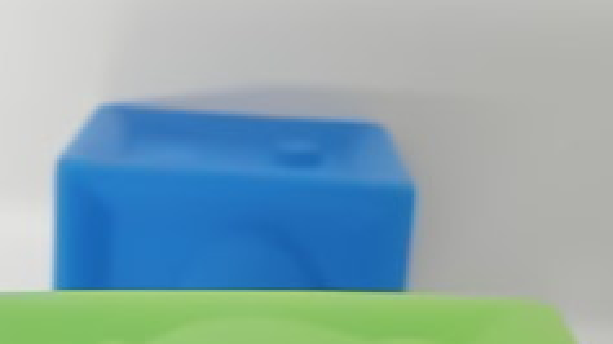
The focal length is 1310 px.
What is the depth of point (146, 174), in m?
0.194
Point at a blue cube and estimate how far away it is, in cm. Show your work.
Location: (172, 197)
Opposite edges: (58, 197), (412, 197)
Size in the image = 412 - 58 = 354 px
True size ≈ 5.3 cm
Depth = focal length × true size / size in the image = 1310 × 5.3 / 354 = 19.6 cm
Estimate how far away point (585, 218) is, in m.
0.246
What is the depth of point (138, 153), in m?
0.204
